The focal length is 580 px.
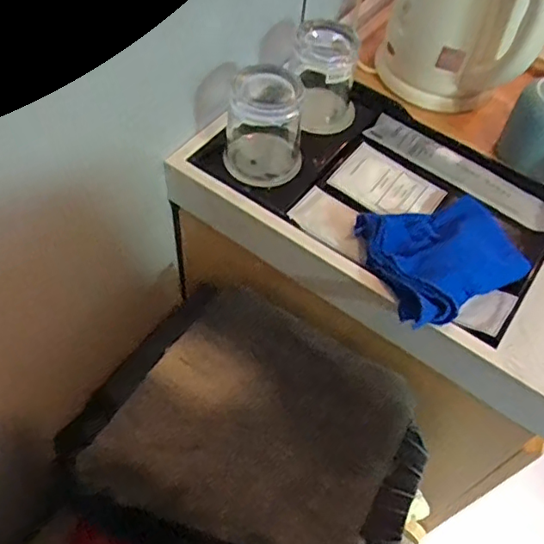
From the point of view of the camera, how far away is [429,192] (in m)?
0.562

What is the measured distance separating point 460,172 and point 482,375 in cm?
21.4

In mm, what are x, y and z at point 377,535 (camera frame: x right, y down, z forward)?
(86, 216, 476)

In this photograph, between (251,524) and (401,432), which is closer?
(251,524)

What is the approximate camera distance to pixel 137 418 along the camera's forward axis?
0.505m

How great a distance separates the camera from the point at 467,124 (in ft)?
2.090

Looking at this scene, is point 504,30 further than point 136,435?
Yes

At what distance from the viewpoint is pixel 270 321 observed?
1.828 ft

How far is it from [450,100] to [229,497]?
18.61 inches

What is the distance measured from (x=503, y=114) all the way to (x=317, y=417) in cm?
39.7

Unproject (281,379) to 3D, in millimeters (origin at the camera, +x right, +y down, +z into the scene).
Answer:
(8, 97, 528)

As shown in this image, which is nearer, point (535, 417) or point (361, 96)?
point (535, 417)

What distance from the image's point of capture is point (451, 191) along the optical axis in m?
0.565

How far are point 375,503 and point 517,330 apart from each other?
0.191 m

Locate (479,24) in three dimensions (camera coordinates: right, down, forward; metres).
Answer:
(0.207, -0.247, 0.582)

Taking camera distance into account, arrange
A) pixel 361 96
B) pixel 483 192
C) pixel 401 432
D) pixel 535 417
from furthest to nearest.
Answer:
pixel 361 96, pixel 483 192, pixel 401 432, pixel 535 417

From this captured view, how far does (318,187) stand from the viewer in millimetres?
569

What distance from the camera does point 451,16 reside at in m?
0.588

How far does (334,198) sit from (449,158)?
124 millimetres

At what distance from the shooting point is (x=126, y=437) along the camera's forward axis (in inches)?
19.38

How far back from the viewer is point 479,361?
0.452m

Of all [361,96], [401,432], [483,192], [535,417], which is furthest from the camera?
[361,96]

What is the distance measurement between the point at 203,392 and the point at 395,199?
0.828ft
